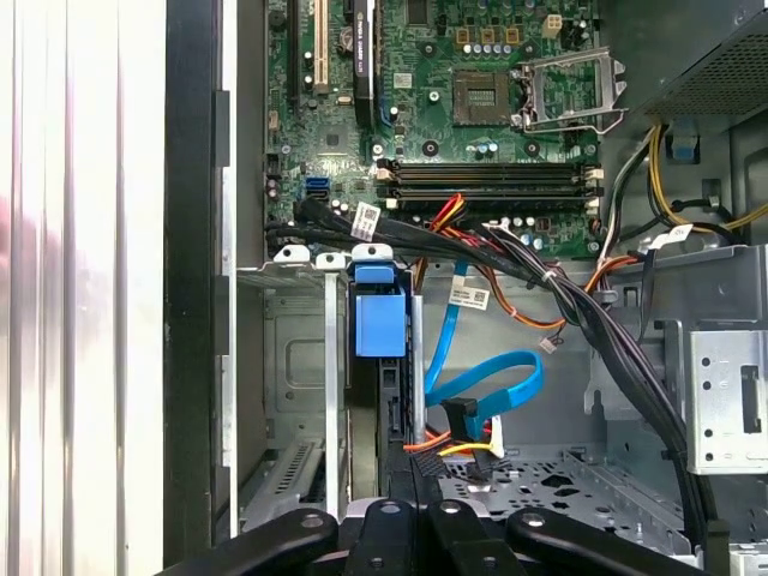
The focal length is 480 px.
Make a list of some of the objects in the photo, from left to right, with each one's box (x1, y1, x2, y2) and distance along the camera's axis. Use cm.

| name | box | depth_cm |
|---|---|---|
| metal drive bracket | [240, 438, 324, 532] | 27.0 |
| green motherboard | [266, 0, 599, 257] | 35.1 |
| black cable bundle | [268, 199, 716, 545] | 24.3 |
| metal drive bracket | [324, 271, 347, 518] | 20.4 |
| metal drive bracket | [352, 244, 394, 263] | 20.3 |
| metal drive bracket | [520, 47, 626, 134] | 34.8 |
| metal drive bracket | [564, 452, 691, 554] | 23.5 |
| metal drive bracket | [686, 330, 768, 475] | 20.0 |

